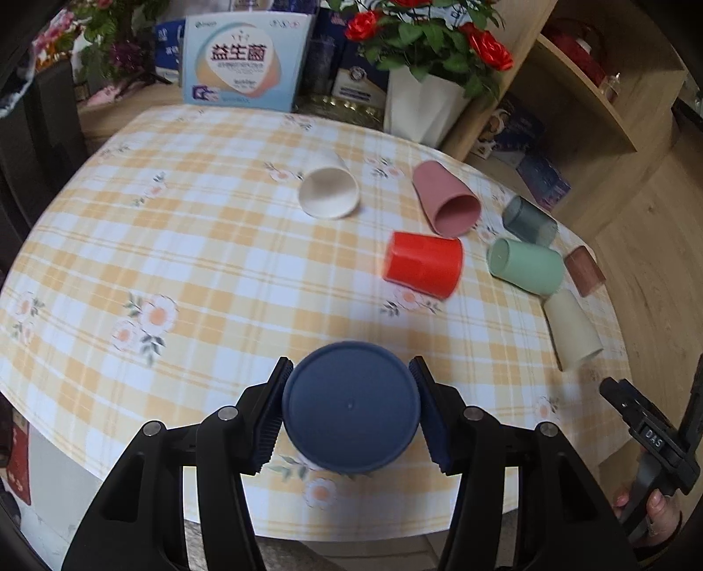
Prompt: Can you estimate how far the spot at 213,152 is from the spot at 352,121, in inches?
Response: 13.3 in

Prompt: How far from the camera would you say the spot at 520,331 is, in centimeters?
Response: 29.4 cm

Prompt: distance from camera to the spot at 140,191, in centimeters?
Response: 24.5 cm

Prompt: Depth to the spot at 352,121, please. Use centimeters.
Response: 51.7 cm

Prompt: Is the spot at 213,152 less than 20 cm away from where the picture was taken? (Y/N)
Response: N

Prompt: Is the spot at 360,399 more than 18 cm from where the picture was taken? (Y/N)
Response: N

